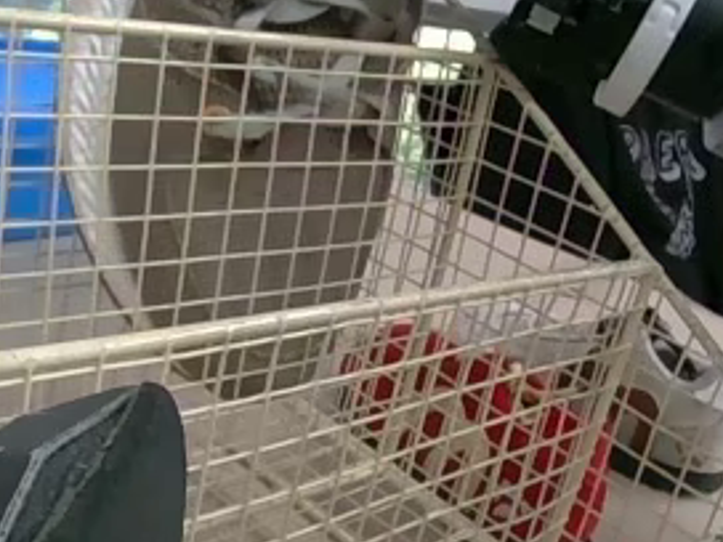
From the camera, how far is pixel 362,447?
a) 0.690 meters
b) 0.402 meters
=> b
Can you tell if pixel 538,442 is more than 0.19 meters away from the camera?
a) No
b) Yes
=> b
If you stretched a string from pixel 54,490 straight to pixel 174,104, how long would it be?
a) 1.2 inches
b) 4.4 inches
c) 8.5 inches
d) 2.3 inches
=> c
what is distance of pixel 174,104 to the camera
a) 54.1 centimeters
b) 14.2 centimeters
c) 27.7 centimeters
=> c
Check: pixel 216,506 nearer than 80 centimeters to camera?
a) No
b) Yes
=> b
